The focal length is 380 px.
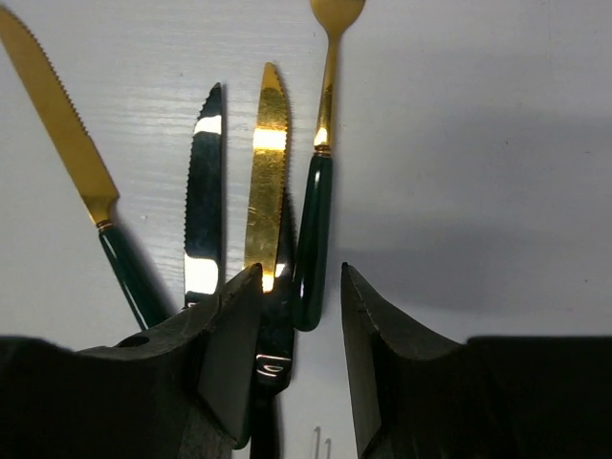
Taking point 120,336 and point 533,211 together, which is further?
point 120,336

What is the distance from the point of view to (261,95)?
0.542 ft

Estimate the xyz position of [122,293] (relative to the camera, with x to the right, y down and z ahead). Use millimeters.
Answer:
(-102, 35, 199)

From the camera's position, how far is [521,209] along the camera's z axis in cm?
16.4

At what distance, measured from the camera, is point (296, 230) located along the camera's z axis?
17.9 centimetres

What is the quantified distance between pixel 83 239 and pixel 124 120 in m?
0.067

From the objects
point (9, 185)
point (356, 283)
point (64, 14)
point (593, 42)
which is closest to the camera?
point (356, 283)

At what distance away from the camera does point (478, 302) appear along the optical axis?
0.176m

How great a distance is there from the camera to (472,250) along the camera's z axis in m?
0.171

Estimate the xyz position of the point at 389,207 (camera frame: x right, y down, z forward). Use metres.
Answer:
(0.035, -0.009, 0.171)

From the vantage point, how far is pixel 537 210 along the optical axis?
0.164 m

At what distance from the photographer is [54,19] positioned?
17.2cm

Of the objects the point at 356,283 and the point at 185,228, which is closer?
the point at 356,283

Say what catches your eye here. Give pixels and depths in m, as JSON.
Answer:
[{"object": "serrated gold knife", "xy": [57, 115], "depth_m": 0.180}, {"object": "green spoon handle", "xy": [315, 240], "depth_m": 0.170}, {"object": "dark knife", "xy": [203, 191], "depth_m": 0.178}]

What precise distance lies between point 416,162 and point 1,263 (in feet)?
0.742

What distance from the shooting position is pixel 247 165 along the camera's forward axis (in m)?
0.175

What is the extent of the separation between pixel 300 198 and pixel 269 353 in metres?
0.081

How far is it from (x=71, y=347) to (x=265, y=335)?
0.117 meters
